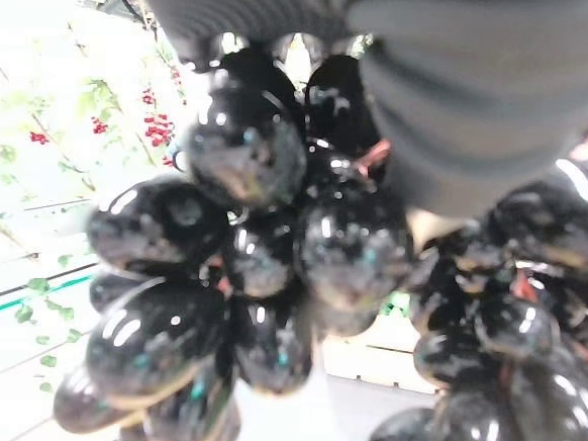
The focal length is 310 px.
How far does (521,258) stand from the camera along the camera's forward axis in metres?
0.069

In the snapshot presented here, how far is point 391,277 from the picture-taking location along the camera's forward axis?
0.196 ft

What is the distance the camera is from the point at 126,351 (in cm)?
6.2

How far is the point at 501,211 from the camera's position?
6.9 cm

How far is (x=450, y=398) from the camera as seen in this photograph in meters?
0.075

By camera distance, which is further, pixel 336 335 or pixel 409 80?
pixel 336 335

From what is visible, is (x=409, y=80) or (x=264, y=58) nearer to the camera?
(x=409, y=80)

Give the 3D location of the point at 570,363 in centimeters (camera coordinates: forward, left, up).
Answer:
(6.4, -5.9, -3.1)

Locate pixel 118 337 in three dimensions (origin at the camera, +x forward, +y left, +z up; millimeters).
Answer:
(63, 34, -23)

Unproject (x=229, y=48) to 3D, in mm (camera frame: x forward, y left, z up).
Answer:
(78, 15, 41)

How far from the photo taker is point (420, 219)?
0.062m

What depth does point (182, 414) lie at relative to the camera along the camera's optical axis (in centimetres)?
6.9

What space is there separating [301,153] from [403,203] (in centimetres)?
2.5

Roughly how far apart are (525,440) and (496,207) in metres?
0.052

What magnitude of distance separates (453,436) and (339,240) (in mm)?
57

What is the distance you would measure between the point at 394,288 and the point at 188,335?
44mm

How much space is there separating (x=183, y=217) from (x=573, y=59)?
6.8 cm

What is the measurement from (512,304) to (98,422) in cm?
9.8

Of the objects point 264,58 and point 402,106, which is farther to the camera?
point 264,58

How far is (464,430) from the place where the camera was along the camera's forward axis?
0.069m

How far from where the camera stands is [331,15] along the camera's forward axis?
0.175 feet
